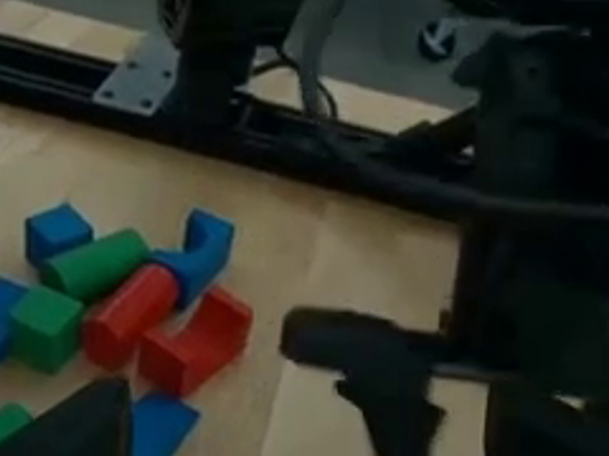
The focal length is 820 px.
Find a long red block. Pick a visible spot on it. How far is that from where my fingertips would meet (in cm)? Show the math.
Where the fingertips would meet: at (318, 419), depth ≈ 11.0 cm
Long red block: at (181, 358), depth ≈ 42.2 cm
Forward = object depth - fingertip depth = 42.2 - 11.0 = 31.2 cm
Right of the fingertips ≈ -4.1 cm
Down from the fingertips ≈ 2.3 cm
Total distance = sqrt(forward^2 + right^2 + down^2) = sqrt(31.2^2 + (-4.1)^2 + 2.3^2) = 31.6 cm
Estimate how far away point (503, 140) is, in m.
0.302
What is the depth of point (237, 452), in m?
0.418
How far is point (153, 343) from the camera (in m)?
0.427
